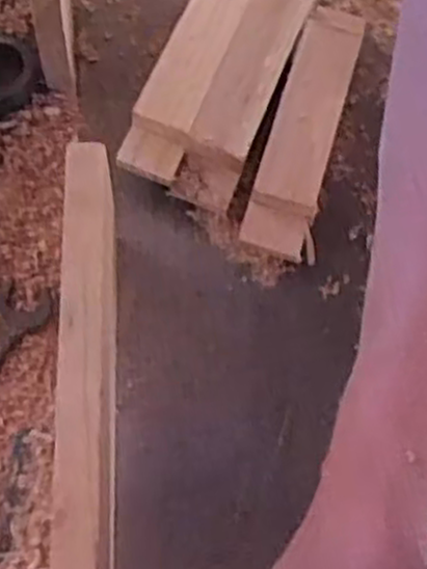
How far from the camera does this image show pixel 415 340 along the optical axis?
0.321m

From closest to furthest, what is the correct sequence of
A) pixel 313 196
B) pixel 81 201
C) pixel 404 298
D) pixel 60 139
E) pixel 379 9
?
1. pixel 404 298
2. pixel 81 201
3. pixel 313 196
4. pixel 60 139
5. pixel 379 9

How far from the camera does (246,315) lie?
503 millimetres

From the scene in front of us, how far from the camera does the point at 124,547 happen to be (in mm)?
452

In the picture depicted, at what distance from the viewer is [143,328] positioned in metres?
0.492

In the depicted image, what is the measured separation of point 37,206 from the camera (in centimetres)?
50.5

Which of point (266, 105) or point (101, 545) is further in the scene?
point (266, 105)

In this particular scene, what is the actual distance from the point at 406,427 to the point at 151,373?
0.645 ft

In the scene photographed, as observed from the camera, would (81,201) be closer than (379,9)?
Yes

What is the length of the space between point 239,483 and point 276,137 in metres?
0.201

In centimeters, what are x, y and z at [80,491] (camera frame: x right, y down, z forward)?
(-5.4, 8.3, 33.9)

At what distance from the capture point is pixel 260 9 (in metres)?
0.509

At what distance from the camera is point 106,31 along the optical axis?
0.554m

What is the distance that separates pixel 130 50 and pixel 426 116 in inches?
11.84

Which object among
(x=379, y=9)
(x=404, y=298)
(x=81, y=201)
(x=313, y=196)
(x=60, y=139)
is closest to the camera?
(x=404, y=298)

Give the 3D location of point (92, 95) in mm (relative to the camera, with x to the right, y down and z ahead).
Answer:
(-82, -129, 534)

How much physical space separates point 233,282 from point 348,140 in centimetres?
12.9

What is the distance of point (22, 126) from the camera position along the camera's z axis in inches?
20.06

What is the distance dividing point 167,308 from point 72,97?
0.511 ft

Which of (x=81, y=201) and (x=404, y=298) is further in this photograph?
(x=81, y=201)

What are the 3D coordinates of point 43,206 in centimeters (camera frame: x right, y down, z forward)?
(-10.8, -5.0, 50.6)

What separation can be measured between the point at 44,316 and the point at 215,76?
7.03 inches

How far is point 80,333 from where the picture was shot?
0.361m
